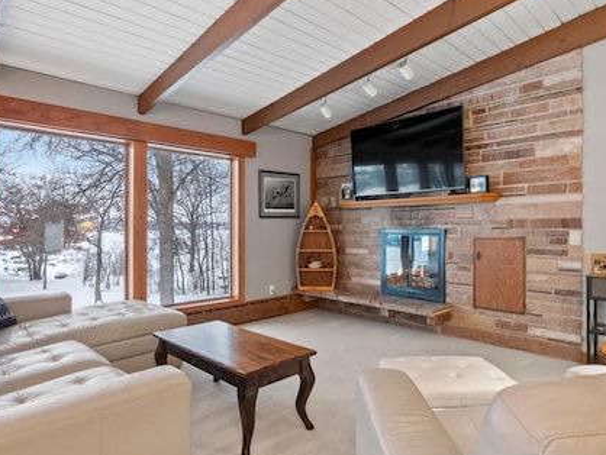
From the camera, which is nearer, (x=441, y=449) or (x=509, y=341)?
(x=441, y=449)

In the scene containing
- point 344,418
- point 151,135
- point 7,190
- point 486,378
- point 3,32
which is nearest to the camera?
point 486,378

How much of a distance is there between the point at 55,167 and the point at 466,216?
401cm

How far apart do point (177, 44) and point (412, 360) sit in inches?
113

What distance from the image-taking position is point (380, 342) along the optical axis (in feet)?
13.4

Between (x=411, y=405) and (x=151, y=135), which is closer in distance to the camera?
(x=411, y=405)

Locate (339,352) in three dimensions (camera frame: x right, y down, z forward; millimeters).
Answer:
(348, 1152, 3745)

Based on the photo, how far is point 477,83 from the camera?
3.98m

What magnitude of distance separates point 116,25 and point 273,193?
2679 millimetres

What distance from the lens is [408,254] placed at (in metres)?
4.73

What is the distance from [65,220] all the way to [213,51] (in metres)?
2.11

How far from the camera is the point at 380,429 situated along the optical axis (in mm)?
1100

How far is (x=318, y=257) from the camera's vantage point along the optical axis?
18.2ft

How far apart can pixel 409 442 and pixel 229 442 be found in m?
1.49

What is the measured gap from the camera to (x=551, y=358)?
141 inches

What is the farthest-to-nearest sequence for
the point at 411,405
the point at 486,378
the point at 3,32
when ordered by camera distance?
the point at 3,32, the point at 486,378, the point at 411,405

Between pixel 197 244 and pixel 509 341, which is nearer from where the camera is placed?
pixel 509 341

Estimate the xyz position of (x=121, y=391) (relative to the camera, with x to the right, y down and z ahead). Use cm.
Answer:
(-59, 54, 136)

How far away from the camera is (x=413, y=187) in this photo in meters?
4.40

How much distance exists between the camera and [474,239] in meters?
4.16

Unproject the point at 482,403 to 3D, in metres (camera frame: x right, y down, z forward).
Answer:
(0.81, 0.79, 1.81)

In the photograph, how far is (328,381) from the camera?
305cm

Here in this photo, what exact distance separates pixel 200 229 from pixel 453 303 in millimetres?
2917
